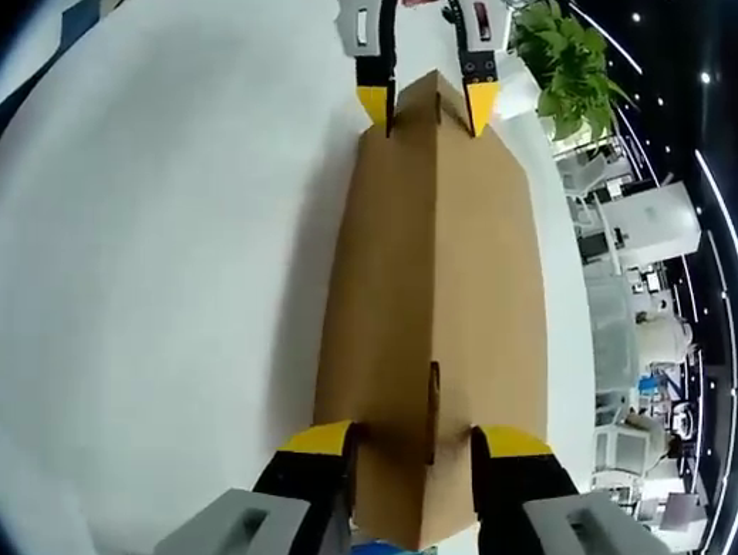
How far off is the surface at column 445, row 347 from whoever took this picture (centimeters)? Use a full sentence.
Seen from the camera, the surface at column 445, row 347 lies at a depth of 11.7 cm.
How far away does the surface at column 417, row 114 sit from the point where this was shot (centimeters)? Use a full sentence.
The depth of the surface at column 417, row 114 is 18.8 cm.
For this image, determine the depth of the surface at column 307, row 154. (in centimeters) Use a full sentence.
The surface at column 307, row 154 sits 23.0 cm from the camera.
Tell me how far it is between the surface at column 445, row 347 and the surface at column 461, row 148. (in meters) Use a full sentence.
The distance separating the surface at column 445, row 347 and the surface at column 461, row 148 is roughly 0.127 m.
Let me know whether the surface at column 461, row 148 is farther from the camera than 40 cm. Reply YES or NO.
NO
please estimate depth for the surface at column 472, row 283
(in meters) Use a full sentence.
The camera is separated from the surface at column 472, row 283 by 0.141 m.
